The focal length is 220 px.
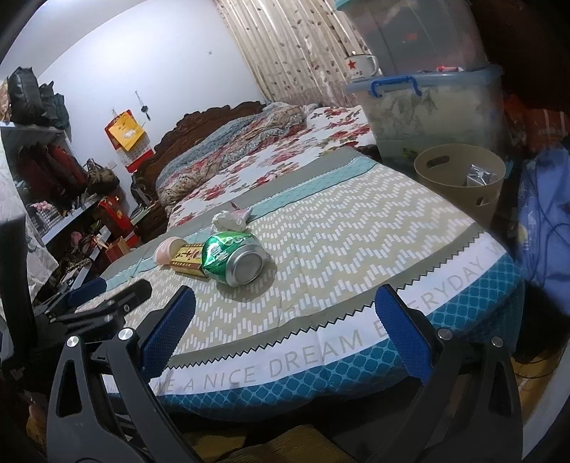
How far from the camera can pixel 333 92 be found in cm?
148.1

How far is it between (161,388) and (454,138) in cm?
75.3

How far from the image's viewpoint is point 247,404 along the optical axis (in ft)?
0.52

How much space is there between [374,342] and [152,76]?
112.82 inches

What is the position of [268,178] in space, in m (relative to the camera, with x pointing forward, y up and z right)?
(0.898, 0.207, -0.068)

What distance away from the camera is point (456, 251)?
7.68 inches

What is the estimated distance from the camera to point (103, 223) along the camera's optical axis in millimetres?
1636

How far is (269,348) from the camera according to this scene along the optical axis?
0.677ft

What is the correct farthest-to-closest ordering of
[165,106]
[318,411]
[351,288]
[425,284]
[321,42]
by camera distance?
[165,106] > [321,42] > [351,288] > [425,284] > [318,411]

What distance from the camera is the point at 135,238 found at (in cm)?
184.1

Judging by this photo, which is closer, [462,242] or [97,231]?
[462,242]

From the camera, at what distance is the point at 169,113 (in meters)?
1.97

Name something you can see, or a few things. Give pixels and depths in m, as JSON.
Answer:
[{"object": "cup", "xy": [166, 250], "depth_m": 0.419}, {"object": "wrapper", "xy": [231, 219], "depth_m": 0.403}, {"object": "can", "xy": [233, 256], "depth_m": 0.269}, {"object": "box", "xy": [188, 259], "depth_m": 0.376}, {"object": "tan waste bin", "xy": [460, 175], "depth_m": 0.410}]

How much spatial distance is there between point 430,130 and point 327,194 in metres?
0.36

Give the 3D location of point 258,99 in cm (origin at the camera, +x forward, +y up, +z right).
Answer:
(235.0, 158.2, -31.9)

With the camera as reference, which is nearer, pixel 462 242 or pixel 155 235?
pixel 462 242

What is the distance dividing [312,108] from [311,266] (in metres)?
1.72

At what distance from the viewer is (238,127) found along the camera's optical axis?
2025 mm
